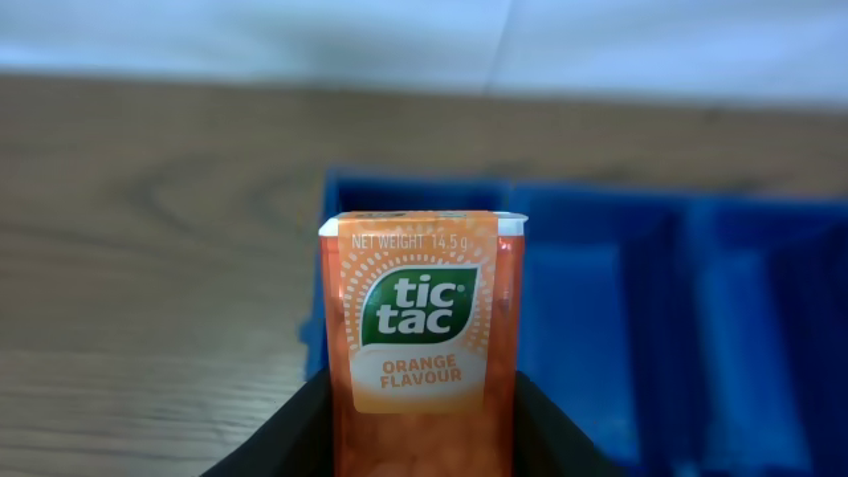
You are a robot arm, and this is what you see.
Please report the up or down distance, in the wrist camera image, between the gripper's pointing line and the held orange box near (424, 318). In mm, please. Return JSON. Positive means down. Answer: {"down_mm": -28}
How far left or right should I steer the arm to line up with the held orange box near (424, 318) (mm)? Return JSON. Count right as positive. Answer: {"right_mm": 2}
